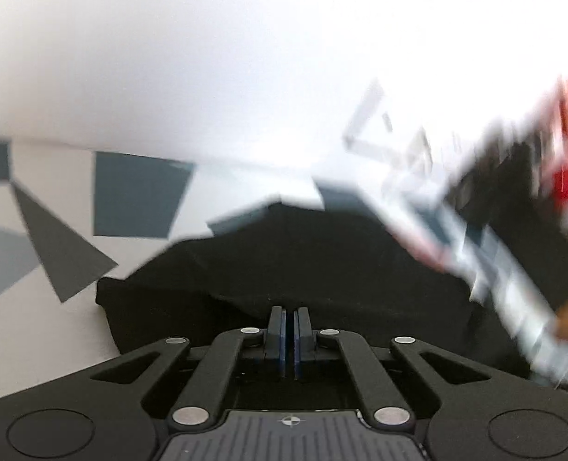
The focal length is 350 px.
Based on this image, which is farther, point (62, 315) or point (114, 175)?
point (114, 175)

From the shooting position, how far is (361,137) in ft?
1.38

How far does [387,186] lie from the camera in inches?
20.17

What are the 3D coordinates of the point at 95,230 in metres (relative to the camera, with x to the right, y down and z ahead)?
(-0.142, 0.000, 0.232)

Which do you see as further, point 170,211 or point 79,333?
point 170,211

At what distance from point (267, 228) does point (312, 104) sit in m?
0.15

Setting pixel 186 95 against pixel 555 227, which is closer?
pixel 186 95

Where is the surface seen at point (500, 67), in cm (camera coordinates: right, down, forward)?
(33.0, -25.0, 40.5)

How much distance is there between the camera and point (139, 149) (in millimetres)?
320

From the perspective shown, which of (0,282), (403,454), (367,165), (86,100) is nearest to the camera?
(403,454)

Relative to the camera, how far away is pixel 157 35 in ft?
0.81

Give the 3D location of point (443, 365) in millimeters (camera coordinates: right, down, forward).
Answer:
(44, 37, 82)

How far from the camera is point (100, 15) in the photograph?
0.21m

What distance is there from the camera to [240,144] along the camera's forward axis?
36.7cm

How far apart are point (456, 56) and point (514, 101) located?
20.3cm

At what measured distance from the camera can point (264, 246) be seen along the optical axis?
0.942 feet

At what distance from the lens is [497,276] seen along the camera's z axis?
19.89 inches

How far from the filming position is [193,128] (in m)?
0.33

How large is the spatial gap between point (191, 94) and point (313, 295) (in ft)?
0.71

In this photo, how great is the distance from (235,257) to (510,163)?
0.50 m

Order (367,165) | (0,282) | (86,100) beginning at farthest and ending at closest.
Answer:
(367,165) → (86,100) → (0,282)

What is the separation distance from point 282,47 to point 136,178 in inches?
7.35

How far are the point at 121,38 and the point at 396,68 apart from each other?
0.30m
